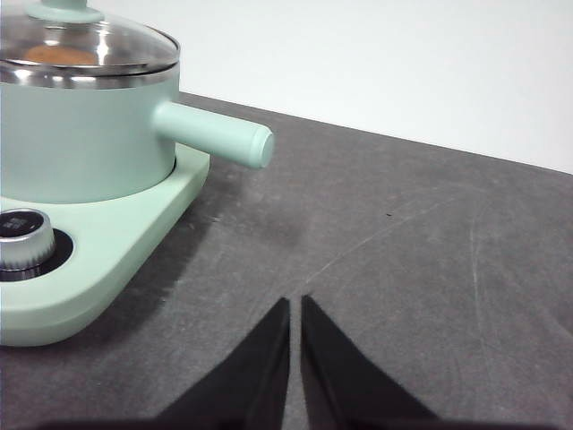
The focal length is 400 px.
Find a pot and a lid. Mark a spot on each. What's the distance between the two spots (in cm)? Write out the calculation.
Pot: pixel (94, 121), depth ≈ 25.6 cm
Lid: pixel (55, 36), depth ≈ 25.2 cm
Offset across the image ≈ 5.7 cm
Depth offset = 25.6 - 25.2 = 0.4 cm
Total distance = √(offset across the image² + depth offset²) = √(5.7² + 0.4²) = 5.7 cm
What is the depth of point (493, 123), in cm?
67.5
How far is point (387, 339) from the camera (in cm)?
29.7
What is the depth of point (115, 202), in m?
0.288
